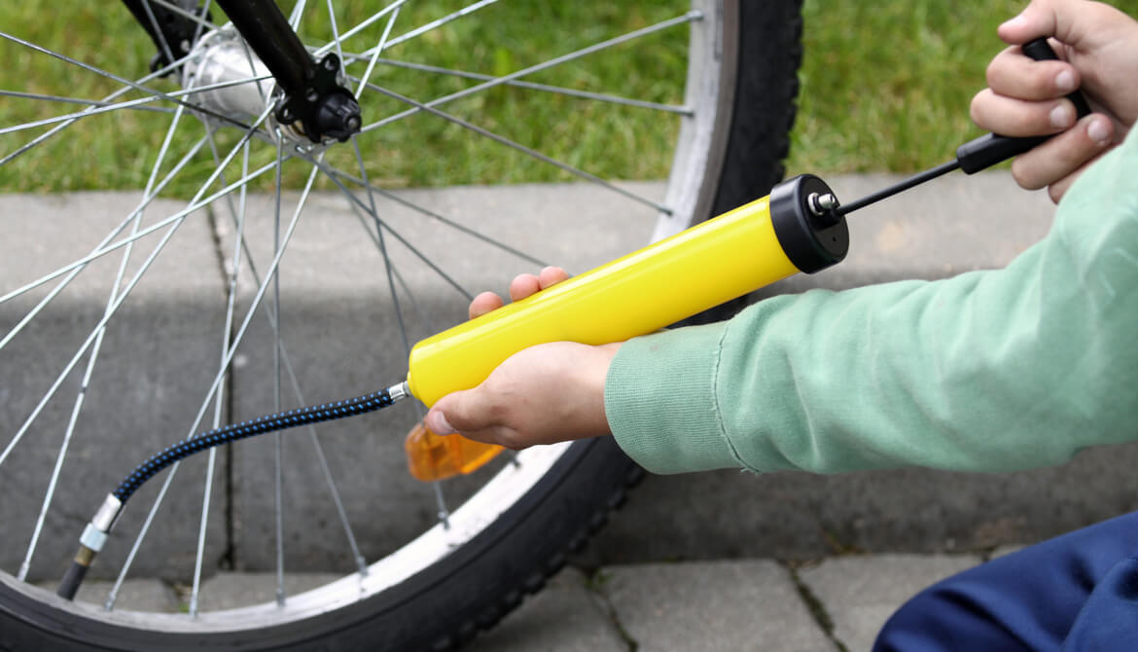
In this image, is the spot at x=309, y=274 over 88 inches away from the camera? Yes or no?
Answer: no
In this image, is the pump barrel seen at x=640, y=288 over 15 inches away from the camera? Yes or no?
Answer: yes
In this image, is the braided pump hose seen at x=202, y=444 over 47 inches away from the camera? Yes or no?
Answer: no
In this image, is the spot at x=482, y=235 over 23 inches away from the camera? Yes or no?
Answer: yes
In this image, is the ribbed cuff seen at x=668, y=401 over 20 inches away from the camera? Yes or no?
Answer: yes
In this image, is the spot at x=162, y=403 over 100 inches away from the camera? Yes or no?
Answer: no
